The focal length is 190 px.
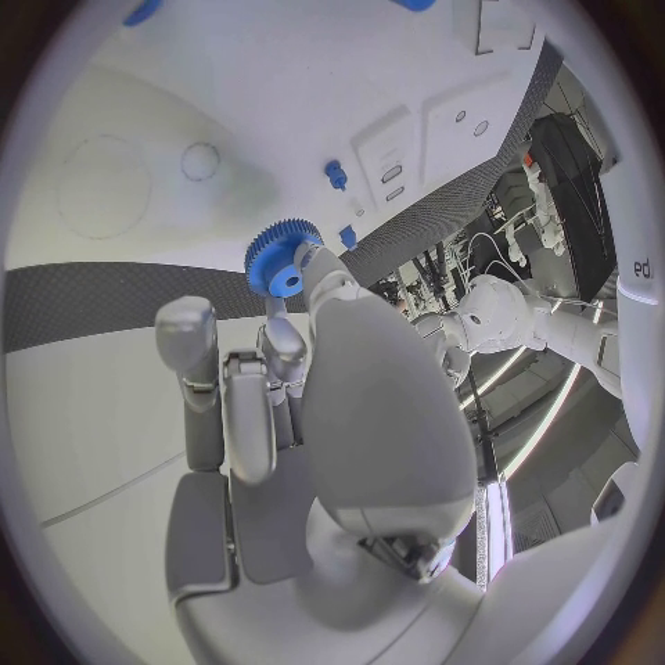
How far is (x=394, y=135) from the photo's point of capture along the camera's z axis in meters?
0.12

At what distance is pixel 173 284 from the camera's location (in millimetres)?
171

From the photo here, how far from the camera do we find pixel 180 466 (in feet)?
2.19

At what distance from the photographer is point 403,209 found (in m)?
0.27

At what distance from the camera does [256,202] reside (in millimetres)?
139

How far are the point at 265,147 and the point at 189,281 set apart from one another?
16.1 cm

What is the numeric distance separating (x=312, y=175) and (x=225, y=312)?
0.26 meters

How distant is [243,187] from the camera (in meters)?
0.12

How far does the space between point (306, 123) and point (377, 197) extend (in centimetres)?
13.2

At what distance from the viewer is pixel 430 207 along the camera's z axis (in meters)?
0.29

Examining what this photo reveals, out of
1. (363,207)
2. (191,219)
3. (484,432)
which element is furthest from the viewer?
(484,432)

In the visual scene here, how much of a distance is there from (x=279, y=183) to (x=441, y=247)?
735 millimetres

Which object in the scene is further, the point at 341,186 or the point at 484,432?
the point at 484,432

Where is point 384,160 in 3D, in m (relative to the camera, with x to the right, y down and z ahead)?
(0.055, -0.132, 0.146)

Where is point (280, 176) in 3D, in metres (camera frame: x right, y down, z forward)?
(-0.036, -0.098, 0.126)

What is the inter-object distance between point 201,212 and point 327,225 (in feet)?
0.48

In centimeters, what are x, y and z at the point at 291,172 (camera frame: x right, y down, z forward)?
(-2.8, -10.2, 12.7)

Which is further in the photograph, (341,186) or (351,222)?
(351,222)

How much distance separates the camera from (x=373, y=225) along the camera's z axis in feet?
0.88

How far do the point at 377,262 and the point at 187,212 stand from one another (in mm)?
431

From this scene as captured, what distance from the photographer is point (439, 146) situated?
0.14m

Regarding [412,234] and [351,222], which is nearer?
[351,222]

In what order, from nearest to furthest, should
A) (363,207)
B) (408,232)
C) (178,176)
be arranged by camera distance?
(178,176), (363,207), (408,232)
